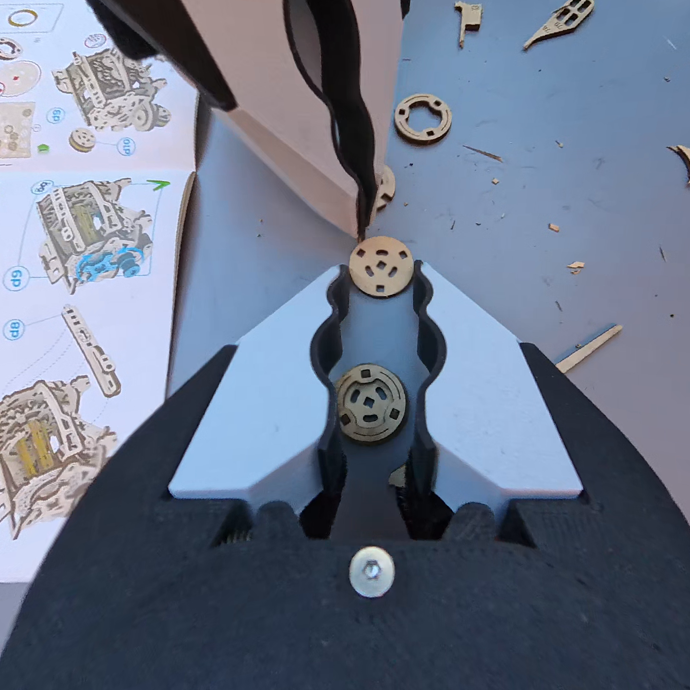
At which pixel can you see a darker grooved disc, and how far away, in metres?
(370, 404), 0.144 metres

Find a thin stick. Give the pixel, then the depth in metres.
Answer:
(587,348), 0.136 metres

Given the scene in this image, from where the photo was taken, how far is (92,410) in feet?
0.506

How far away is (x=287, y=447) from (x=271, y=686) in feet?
0.109

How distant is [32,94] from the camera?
7.07 inches

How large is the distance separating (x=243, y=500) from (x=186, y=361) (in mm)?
99

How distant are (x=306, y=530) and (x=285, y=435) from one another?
0.077 meters

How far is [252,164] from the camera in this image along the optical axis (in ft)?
0.550

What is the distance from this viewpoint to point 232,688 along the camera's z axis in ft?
0.154

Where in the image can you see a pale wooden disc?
[381,258]

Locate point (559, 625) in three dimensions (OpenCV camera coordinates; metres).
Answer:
(0.025, 0.033, 0.047)

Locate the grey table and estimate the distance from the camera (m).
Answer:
(621, 240), 0.145 m

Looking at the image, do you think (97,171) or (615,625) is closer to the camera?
(615,625)

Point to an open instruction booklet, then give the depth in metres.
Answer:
[48, 240], 0.164 metres

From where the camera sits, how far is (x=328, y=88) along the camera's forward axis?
109 millimetres

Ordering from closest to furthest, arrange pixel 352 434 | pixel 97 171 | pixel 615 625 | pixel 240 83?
pixel 615 625 → pixel 240 83 → pixel 352 434 → pixel 97 171

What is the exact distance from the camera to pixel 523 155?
0.511 feet

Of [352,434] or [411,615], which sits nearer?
[411,615]

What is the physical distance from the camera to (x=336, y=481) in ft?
0.462

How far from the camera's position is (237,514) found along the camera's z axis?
0.068 m

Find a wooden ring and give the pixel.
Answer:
(423, 118)

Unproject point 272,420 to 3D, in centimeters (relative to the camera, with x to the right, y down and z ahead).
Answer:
(-1.4, 1.4, 8.0)

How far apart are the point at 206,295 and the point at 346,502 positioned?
0.094 meters
